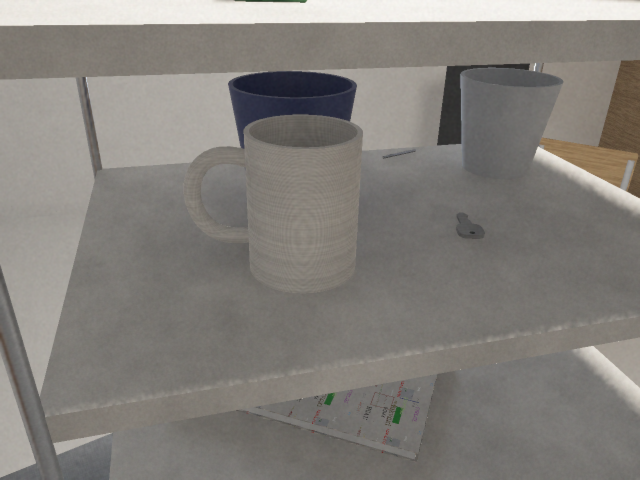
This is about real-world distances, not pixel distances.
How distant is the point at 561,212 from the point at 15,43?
382 mm

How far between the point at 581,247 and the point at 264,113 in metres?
0.23

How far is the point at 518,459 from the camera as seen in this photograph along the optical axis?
0.40 m

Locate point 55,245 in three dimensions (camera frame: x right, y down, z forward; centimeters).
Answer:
(-160.1, 3.3, 327.9)

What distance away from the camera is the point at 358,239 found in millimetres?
374

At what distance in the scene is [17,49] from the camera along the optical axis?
0.538 feet

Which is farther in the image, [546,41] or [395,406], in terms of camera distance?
[395,406]

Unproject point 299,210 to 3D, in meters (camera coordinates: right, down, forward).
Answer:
(-0.011, -0.016, 0.289)

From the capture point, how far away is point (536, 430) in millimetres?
425

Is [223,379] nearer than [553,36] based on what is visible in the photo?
No

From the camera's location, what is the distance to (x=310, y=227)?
29.4 centimetres

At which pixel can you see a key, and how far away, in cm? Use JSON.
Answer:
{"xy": [468, 228], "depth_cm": 38.6}

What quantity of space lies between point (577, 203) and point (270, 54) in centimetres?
34.0

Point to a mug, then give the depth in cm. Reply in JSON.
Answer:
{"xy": [291, 199], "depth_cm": 28.6}

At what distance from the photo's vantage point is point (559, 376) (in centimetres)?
48.1

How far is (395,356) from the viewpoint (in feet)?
0.87

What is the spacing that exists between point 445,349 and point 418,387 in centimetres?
19.2

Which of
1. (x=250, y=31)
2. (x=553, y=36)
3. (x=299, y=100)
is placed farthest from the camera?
(x=299, y=100)

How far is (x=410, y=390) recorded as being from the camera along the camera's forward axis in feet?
1.47
